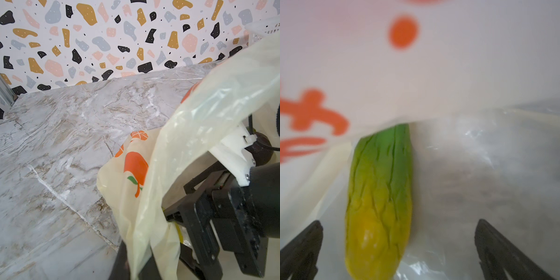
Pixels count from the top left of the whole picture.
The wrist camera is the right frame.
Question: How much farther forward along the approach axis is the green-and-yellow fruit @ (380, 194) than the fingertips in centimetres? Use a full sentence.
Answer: The gripper's remaining advance to be level with the green-and-yellow fruit @ (380, 194) is 2.0cm.

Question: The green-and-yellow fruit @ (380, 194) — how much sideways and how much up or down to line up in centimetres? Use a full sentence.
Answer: In the wrist camera view, aligning the jaws with the green-and-yellow fruit @ (380, 194) takes a move of 1.2cm left and 0.5cm up.

